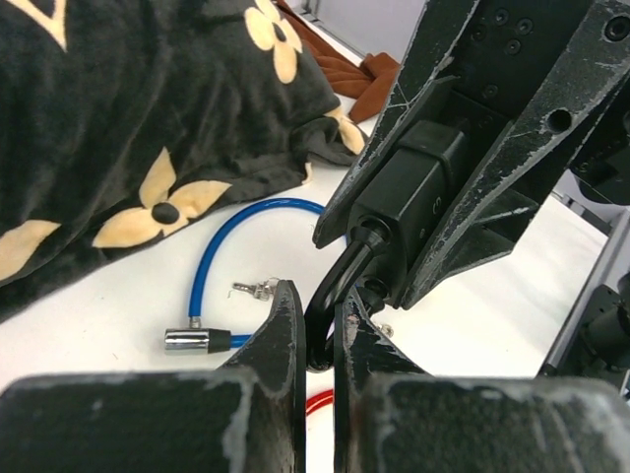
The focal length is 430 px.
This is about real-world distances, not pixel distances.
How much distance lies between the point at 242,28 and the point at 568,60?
1.305ft

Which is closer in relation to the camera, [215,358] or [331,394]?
[331,394]

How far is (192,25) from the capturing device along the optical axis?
42.2 cm

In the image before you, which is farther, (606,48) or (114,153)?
(114,153)

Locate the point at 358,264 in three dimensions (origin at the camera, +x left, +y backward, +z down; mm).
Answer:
(-13, -129, 9)

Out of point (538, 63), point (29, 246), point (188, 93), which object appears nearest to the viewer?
point (538, 63)

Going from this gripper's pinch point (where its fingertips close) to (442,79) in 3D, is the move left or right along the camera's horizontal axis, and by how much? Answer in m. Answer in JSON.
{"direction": "right", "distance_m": 0.046}

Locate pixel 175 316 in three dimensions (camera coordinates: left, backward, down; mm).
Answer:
(139, -430, 80)

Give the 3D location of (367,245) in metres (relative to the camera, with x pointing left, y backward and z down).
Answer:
(-0.017, -0.132, 0.003)

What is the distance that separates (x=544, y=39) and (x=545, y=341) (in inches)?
17.67

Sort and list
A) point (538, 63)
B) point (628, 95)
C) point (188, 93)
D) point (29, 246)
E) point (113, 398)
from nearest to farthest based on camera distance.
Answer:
point (113, 398) < point (538, 63) < point (628, 95) < point (29, 246) < point (188, 93)

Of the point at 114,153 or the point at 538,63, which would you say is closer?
the point at 538,63

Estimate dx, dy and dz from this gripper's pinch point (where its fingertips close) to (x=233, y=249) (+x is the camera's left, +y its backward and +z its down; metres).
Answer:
(0.096, -0.341, -0.004)

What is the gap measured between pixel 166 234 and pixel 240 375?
464mm

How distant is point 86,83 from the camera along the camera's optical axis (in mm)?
361

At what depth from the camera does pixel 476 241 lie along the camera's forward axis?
176 millimetres

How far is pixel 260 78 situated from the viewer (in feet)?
1.587

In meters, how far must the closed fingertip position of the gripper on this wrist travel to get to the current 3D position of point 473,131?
0.095

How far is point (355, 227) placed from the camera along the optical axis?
5.35 inches

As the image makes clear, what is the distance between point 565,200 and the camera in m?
0.701

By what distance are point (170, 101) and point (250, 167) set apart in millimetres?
152

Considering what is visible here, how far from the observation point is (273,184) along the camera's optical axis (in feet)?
1.789

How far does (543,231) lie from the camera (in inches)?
24.54

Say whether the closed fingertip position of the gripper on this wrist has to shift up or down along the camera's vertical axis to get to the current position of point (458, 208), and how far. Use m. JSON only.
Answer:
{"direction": "up", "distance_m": 0.029}

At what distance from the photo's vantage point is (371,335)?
9.6 centimetres

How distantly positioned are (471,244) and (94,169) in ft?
1.110

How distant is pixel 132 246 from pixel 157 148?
108mm
